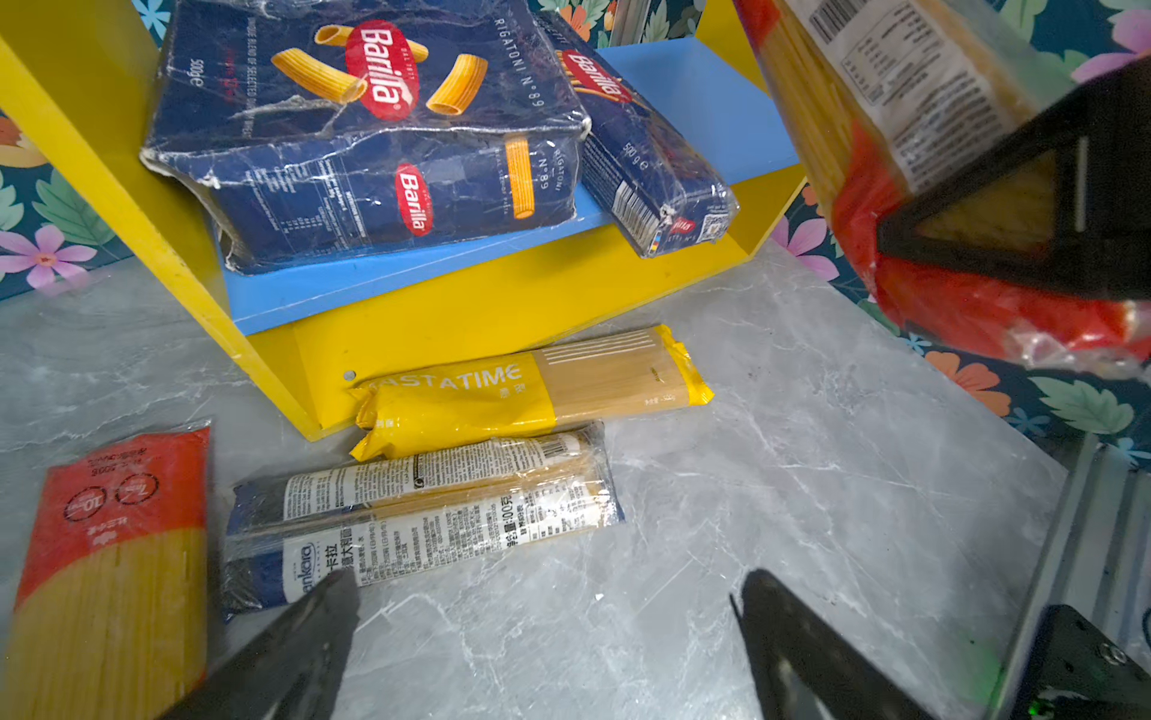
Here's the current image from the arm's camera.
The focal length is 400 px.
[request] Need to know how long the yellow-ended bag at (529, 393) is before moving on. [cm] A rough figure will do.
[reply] 29 cm
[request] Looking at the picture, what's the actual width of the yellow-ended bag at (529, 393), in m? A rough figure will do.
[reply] 0.07 m
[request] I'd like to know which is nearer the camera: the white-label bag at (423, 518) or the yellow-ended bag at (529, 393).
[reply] The white-label bag
